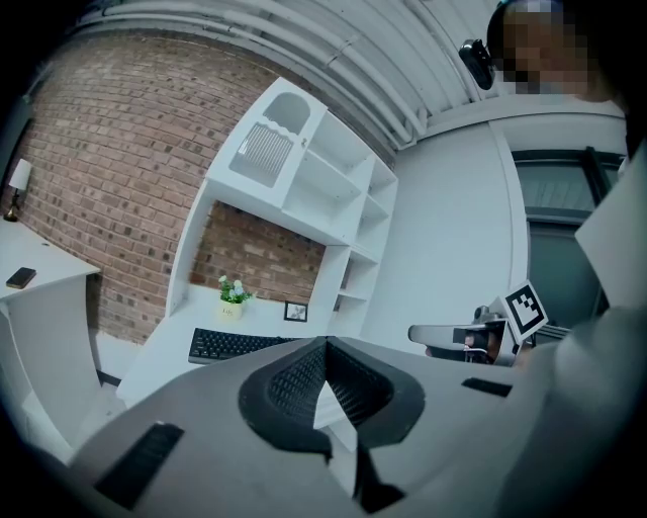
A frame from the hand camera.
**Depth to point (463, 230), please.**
The camera is separated from point (463, 230) by 82.4 centimetres.

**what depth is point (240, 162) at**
Point (240, 162) is at a depth of 45.6 centimetres.

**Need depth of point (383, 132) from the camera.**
The camera sees point (383, 132) at a depth of 129.3 centimetres.

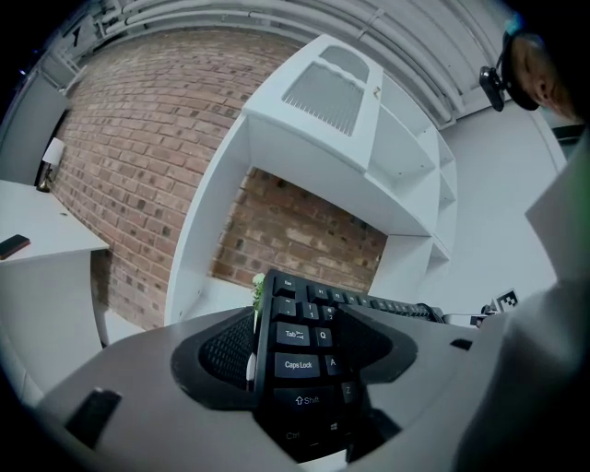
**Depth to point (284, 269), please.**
The camera is separated from point (284, 269) by 56.9 centimetres.

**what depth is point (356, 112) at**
Point (356, 112) is at a depth of 27.2 centimetres.

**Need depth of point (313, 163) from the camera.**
The camera sees point (313, 163) at a depth of 32.4 centimetres.

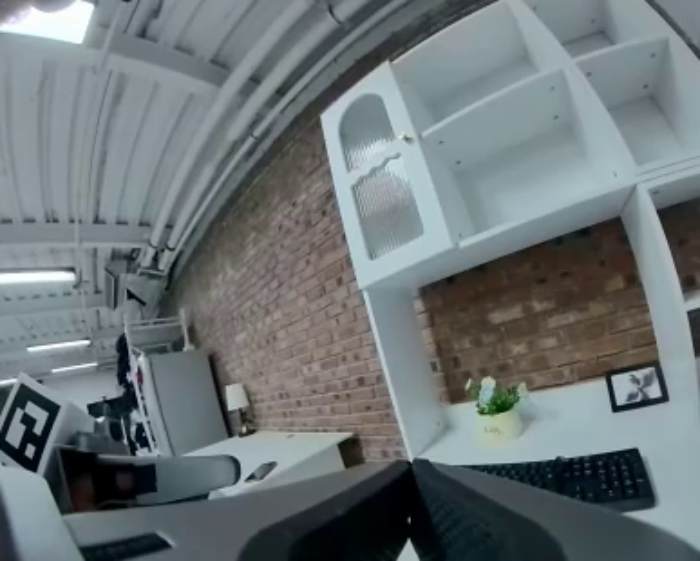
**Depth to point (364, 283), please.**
The camera is separated from point (364, 283) by 75.4 centimetres.

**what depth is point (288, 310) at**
Point (288, 310) is at a depth of 156.7 centimetres.

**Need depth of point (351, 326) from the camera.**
The camera sees point (351, 326) at a depth of 122.2 centimetres.

